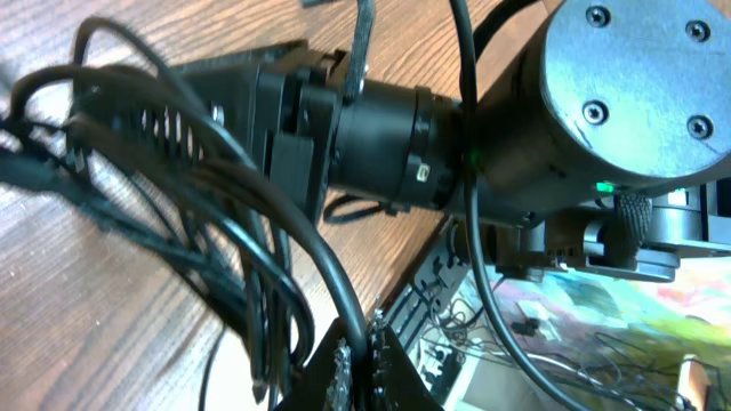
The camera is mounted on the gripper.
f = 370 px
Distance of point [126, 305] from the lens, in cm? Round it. 29 cm
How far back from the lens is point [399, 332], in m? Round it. 0.44 m
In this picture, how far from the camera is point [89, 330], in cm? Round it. 28 cm
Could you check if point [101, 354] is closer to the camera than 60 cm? Yes
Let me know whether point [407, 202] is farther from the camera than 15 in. No
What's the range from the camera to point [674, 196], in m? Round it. 0.17 m
